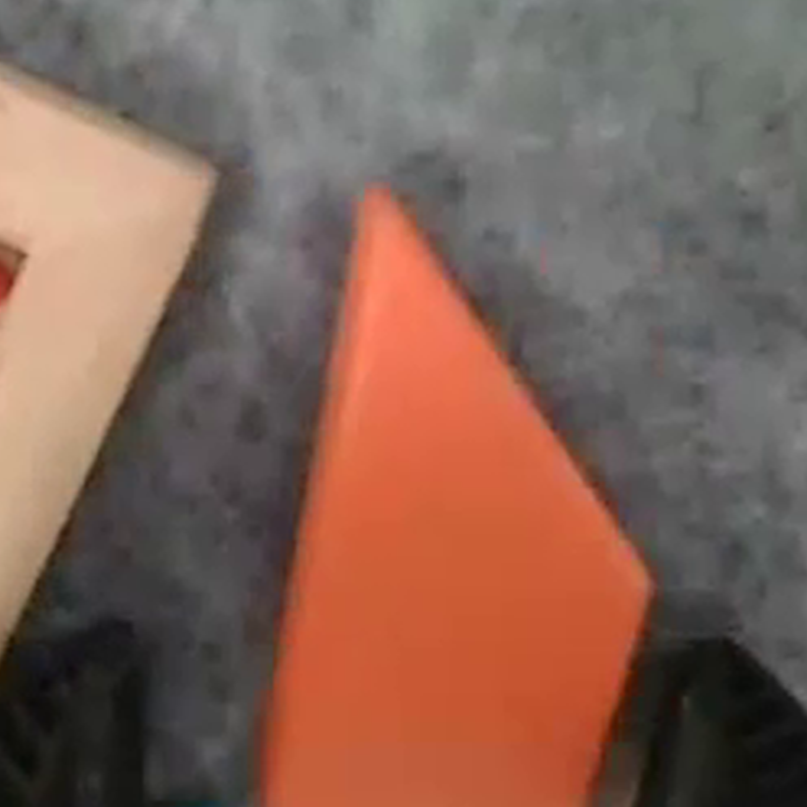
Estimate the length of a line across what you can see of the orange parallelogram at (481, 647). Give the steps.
True span ≈ 2.7 cm
Edges: (288, 609), (630, 677)
Span in pixels = √((630 - 288)² + (677 - 609)²) = 349 px
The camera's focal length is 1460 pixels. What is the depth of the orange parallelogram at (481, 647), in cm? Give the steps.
Depth = focal length × true span / span in pixels = 1460 × 2.7 / 349 = 11.3 cm
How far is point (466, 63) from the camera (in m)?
0.103
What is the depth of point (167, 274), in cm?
10.0
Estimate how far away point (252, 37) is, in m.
0.103
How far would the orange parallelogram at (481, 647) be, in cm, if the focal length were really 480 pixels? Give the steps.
Depth = focal length × true span / span in pixels = 480 × 2.7 / 349 = 3.7 cm
